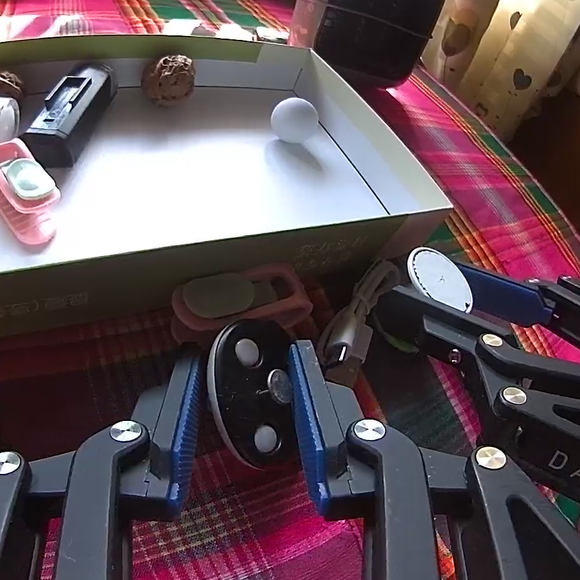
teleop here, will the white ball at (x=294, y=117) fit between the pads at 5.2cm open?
Yes.
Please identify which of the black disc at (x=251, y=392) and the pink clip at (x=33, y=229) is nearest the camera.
The black disc.
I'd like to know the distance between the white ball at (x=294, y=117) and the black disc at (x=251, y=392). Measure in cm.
Around 15.1cm.
